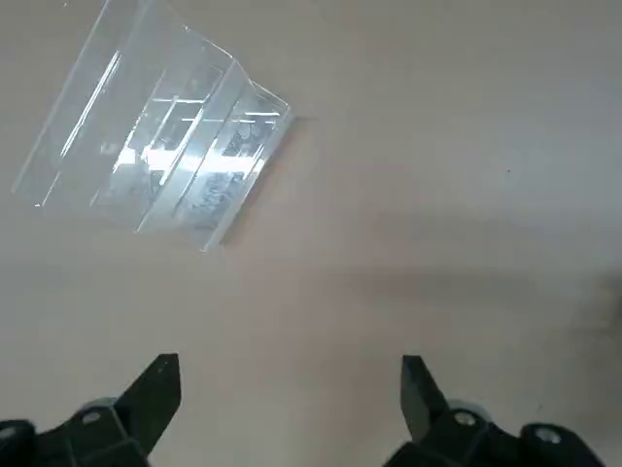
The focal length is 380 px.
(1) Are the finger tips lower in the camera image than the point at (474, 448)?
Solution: No.
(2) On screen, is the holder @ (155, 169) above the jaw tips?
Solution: Yes.
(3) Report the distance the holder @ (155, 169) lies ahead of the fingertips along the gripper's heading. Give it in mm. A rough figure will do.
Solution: 316 millimetres more.
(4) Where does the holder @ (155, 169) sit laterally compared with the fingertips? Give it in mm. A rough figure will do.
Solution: 191 millimetres to the left, more or less.
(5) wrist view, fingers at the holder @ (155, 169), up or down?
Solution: Head up to aim at the holder @ (155, 169).
